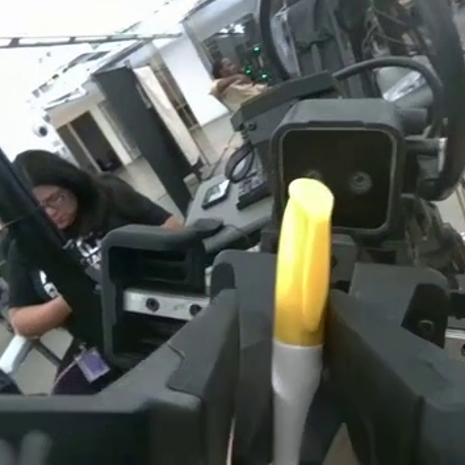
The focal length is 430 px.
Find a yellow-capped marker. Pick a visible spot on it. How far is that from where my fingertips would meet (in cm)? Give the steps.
Where the fingertips would meet: pixel (280, 302), depth: about 10.9 cm
Yellow-capped marker: pixel (304, 262), depth: about 9.3 cm
Forward = object depth - fingertip depth = 9.3 - 10.9 = -1.6 cm
Right of the fingertips: about 0.4 cm
Down from the fingertips: about -1.2 cm
Total distance = sqrt(forward^2 + right^2 + down^2) = sqrt((-1.6)^2 + 0.4^2 + (-1.2)^2) = 2.0 cm
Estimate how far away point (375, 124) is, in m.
0.151
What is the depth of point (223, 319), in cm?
8.7
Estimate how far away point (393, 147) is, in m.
0.154
